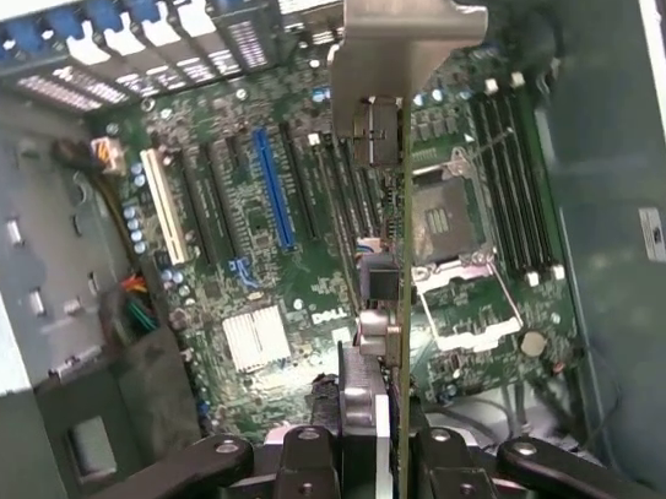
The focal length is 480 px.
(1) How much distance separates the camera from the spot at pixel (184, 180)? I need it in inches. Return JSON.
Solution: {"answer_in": 14.2}
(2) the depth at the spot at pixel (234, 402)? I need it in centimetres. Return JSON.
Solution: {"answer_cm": 38.3}
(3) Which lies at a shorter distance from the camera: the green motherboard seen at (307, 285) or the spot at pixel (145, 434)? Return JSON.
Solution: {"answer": "spot at pixel (145, 434)"}
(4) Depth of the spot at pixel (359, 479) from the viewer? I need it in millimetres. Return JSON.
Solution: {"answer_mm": 111}
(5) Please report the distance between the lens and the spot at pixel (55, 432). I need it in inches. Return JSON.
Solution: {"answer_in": 9.3}
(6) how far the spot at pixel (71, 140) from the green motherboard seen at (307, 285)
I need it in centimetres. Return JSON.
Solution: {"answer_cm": 19.2}
